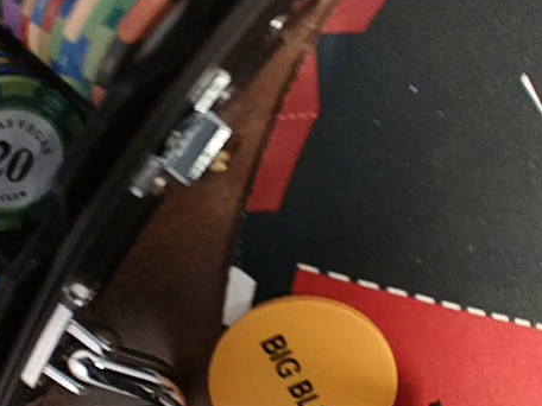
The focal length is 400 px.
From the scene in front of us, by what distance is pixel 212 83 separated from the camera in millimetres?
66

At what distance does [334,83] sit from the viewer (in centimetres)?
9.2

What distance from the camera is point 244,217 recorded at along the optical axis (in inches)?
3.74

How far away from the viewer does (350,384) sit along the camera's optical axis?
9.1 centimetres

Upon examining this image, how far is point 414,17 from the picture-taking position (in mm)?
89

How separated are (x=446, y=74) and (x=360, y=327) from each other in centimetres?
6.5

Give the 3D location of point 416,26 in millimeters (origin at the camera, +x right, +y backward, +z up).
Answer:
(36, -89, 44)

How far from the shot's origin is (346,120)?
9.2 cm

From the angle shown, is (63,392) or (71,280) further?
(63,392)

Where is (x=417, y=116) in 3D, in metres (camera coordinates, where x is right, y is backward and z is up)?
(0.035, -0.090, 0.021)

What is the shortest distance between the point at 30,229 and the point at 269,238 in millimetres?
60

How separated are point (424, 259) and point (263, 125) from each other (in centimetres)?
5.1

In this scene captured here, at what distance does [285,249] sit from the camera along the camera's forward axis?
9.5 centimetres

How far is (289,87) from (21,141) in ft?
0.208

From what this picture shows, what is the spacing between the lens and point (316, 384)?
0.092 m

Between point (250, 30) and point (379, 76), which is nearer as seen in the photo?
point (250, 30)

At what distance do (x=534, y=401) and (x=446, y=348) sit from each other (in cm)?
3.8

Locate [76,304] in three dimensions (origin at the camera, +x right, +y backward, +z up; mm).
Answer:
(-39, -72, -20)

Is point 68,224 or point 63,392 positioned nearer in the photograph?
point 68,224

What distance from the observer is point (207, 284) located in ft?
0.328

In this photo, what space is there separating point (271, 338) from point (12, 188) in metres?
0.072
